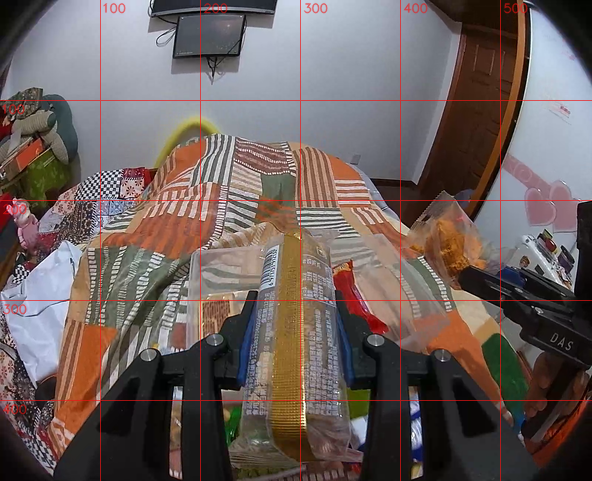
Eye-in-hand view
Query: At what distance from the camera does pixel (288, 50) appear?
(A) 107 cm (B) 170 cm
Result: A
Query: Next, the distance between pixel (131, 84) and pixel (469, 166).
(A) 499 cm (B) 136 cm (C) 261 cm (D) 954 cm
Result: C
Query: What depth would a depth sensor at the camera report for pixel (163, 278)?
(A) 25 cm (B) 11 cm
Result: A
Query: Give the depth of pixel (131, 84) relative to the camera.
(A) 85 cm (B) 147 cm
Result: A
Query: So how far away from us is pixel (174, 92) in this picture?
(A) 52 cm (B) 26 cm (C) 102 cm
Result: C
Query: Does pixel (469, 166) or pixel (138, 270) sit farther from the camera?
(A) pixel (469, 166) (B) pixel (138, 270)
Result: A
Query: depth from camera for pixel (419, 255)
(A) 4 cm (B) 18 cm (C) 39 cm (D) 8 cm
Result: C
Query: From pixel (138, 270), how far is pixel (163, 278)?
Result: 4 cm.
